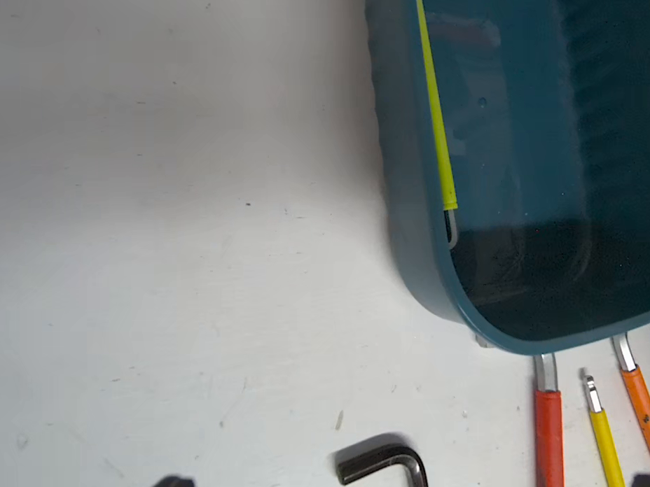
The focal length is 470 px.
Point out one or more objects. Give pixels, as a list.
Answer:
- lime-green hex key (430,86)

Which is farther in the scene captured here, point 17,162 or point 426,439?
point 426,439

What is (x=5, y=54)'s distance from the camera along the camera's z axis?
199mm

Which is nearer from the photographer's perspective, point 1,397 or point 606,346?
point 1,397

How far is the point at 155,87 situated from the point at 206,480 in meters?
0.15

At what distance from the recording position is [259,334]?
217 millimetres

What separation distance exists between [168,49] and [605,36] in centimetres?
24.1

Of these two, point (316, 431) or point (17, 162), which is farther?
point (316, 431)

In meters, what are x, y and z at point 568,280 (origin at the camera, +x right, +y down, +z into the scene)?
(0.147, 0.021, 0.262)

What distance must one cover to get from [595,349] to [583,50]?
18.0 centimetres

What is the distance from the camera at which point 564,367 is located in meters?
0.27

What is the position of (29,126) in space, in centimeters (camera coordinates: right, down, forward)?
(-10.7, -4.1, 20.0)

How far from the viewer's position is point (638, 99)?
241 mm

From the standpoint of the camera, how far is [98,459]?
19.7 cm

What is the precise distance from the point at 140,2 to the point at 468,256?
189mm

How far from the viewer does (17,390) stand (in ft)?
0.63

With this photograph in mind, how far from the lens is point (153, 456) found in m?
0.20

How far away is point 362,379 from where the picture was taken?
0.752ft
